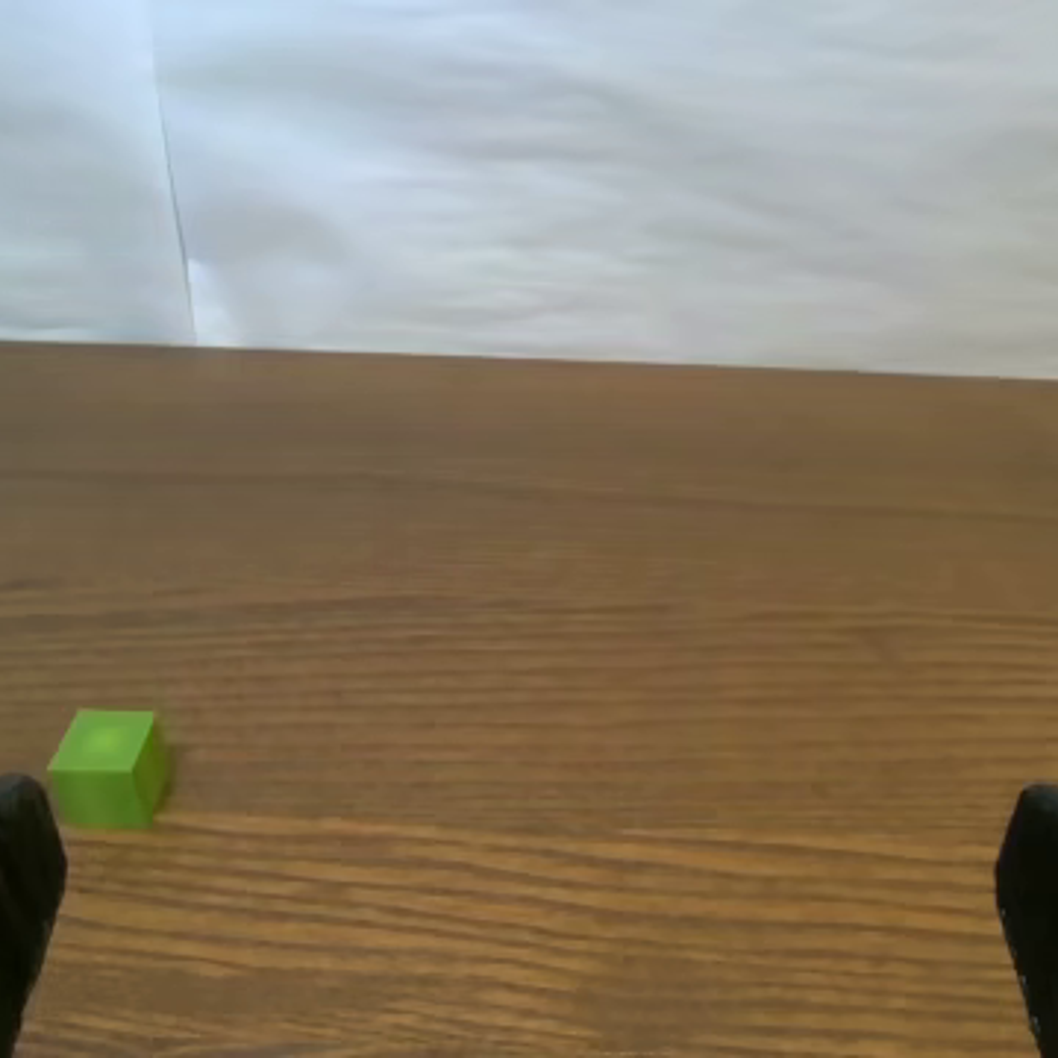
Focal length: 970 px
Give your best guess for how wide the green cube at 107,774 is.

The green cube at 107,774 measures 3.6 centimeters across.

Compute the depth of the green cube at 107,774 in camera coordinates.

The camera sees the green cube at 107,774 at a depth of 29.5 centimeters.

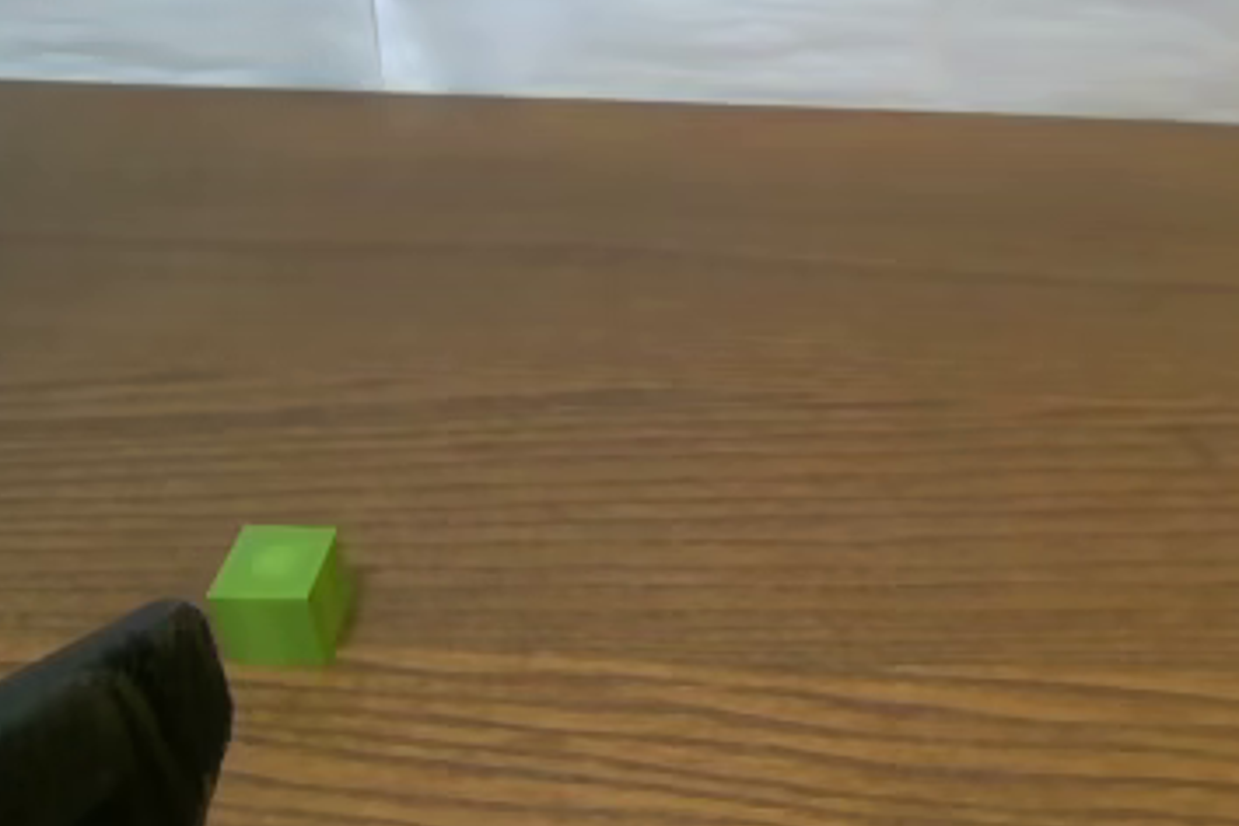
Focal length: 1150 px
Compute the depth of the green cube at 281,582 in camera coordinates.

The camera sees the green cube at 281,582 at a depth of 29.9 centimeters.

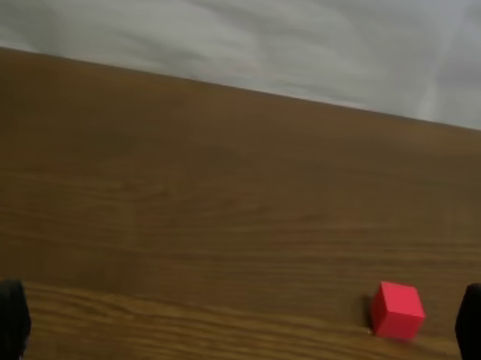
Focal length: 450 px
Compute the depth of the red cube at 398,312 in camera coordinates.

The camera sees the red cube at 398,312 at a depth of 29.9 centimeters.

